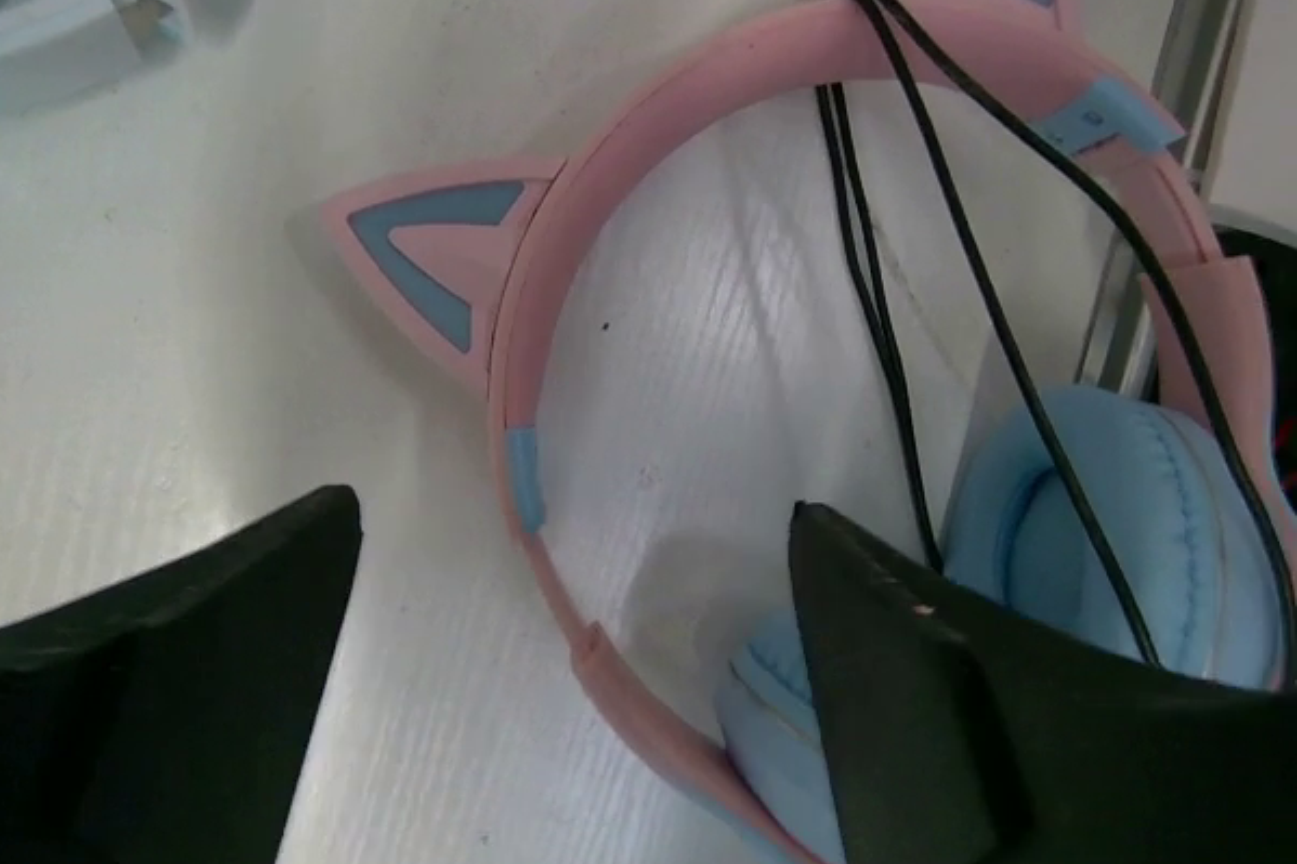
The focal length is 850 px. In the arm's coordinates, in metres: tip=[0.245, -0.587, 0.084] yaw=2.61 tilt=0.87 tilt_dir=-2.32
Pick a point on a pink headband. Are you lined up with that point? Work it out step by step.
Pink headband: pixel (466, 250)
Spot straight below the gripper: (539, 492)
Offset right in the picture ≈ -0.015 m
Offset up in the picture ≈ 0.051 m
Picture right, in the arm's axes = (cos(yaw), sin(yaw)) = (cos(2.61), sin(2.61)) = (-0.862, 0.507)
Picture up, in the arm's axes = (-sin(yaw), cos(yaw)) = (-0.507, -0.862)
Move = offset right × picture right + offset up × picture up = -0.015 × (-0.862, 0.507) + 0.051 × (-0.507, -0.862) = (-0.013, -0.052) m
New position = tip + move = (0.245, -0.587) + (-0.013, -0.052) = (0.232, -0.639) m
Distance to move = √((-0.013)² + (-0.052)²) = 0.054 m
Lined up (within 0.02 m)? 0.054 ≥ 0.02, so no
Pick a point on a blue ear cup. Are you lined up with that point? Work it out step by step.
Blue ear cup: pixel (1155, 477)
Spot straight below the gripper: (539, 492)
Offset right in the picture ≈ 0.122 m
Offset up in the picture ≈ 0.005 m
Picture right, in the arm's axes = (cos(yaw), sin(yaw)) = (cos(2.61), sin(2.61)) = (-0.862, 0.507)
Picture up, in the arm's axes = (-sin(yaw), cos(yaw)) = (-0.507, -0.862)
Move = offset right × picture right + offset up × picture up = 0.122 × (-0.862, 0.507) + 0.005 × (-0.507, -0.862) = (-0.108, 0.058) m
New position = tip + move = (0.245, -0.587) + (-0.108, 0.058) = (0.137, -0.529) m
Distance to move = √((-0.108)² + 0.058²) = 0.123 m
Lined up (within 0.02 m)? 0.123 ≥ 0.02, so no
